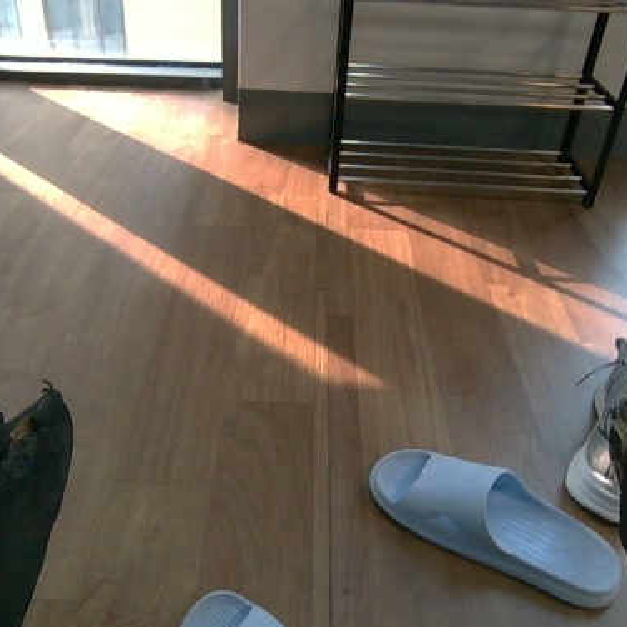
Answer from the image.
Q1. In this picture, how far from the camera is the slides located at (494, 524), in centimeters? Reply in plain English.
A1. The slides located at (494, 524) lies at roughly 62.9 cm from the camera.

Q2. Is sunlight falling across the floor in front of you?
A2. Yes, in bright streaks.

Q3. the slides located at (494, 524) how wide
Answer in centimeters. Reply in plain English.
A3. Width-wise, the slides located at (494, 524) comes in at 9.1 cm.

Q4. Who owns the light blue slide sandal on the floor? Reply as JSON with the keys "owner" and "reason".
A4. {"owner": null, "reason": "I can't tell who owns it from the photo."}

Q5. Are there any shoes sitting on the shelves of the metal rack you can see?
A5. No, the visible shelves of the rack are empty.

